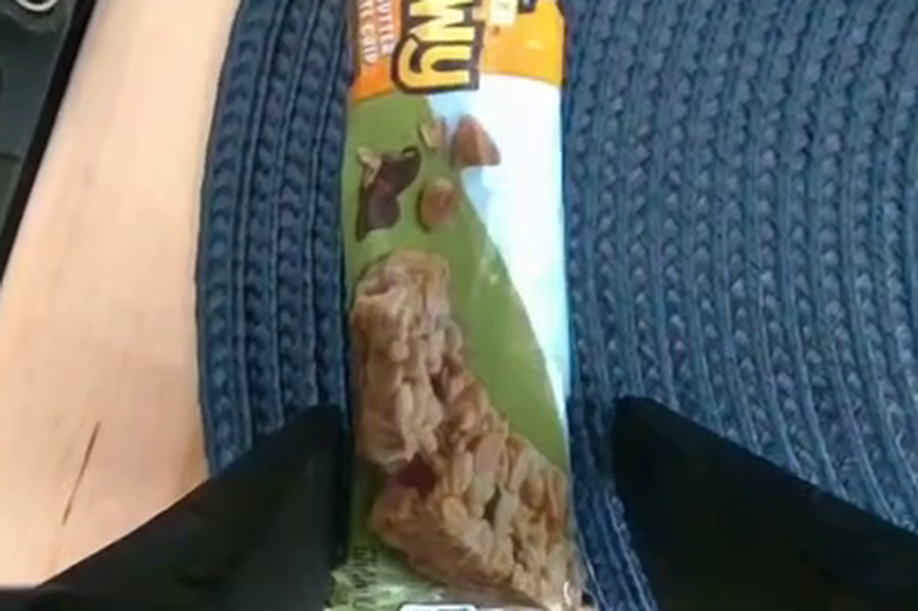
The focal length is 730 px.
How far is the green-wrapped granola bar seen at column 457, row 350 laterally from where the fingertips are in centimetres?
left by 0.5 cm
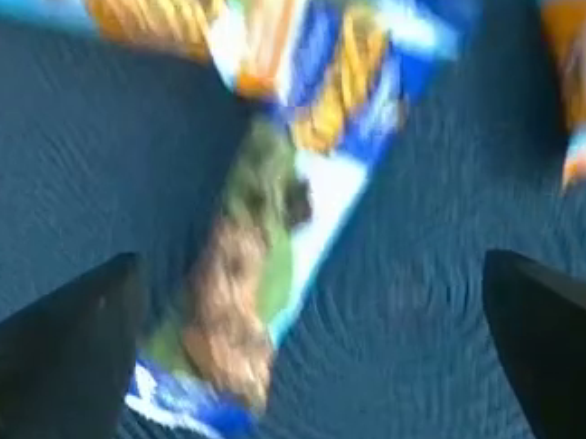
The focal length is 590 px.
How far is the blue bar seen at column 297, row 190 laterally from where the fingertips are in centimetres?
left by 0.2 cm
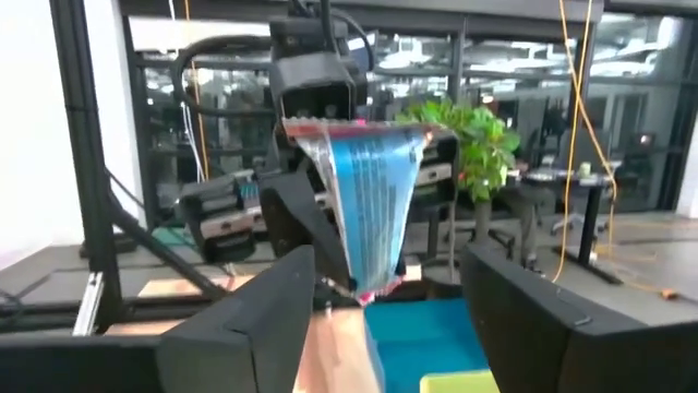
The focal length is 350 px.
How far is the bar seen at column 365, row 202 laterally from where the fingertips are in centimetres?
left by 0.7 cm
